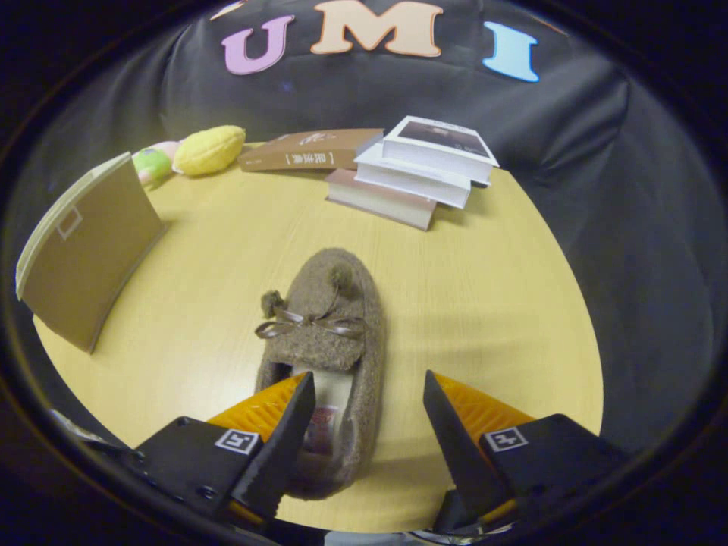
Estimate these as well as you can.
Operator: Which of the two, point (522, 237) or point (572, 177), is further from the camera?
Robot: point (572, 177)
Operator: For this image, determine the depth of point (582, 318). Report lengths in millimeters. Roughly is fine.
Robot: 235 millimeters
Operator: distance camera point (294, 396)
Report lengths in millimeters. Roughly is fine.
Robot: 111 millimeters
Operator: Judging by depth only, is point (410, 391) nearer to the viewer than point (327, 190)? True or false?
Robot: true
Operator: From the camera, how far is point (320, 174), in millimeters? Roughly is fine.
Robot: 423 millimeters
